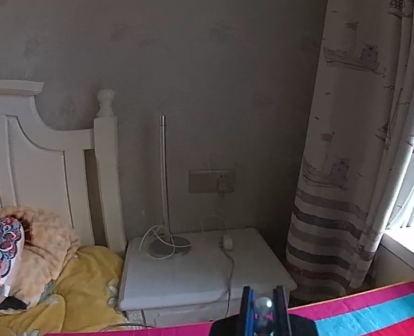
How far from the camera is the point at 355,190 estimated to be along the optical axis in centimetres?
77.4

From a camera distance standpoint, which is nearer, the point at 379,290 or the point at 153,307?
the point at 379,290

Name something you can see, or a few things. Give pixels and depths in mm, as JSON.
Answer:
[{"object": "white nightstand", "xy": [200, 273], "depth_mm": 840}]

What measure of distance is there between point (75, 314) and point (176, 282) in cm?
32.6

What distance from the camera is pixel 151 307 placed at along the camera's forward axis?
0.713 m

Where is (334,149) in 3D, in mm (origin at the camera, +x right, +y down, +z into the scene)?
(375, -67, 800)

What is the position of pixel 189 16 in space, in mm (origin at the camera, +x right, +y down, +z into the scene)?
(-86, -556, 949)

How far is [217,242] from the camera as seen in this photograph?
1.032 m

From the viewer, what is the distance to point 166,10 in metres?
0.933

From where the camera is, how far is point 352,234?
2.495 feet

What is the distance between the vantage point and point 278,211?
1167 millimetres

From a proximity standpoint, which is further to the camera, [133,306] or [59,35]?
[59,35]

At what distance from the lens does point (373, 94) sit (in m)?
0.709

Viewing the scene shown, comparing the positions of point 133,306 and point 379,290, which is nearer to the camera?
point 379,290

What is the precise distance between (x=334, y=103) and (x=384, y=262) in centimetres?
49.0

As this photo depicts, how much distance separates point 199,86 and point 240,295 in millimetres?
712

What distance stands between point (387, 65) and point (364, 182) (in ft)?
1.166

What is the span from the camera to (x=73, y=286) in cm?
77.5
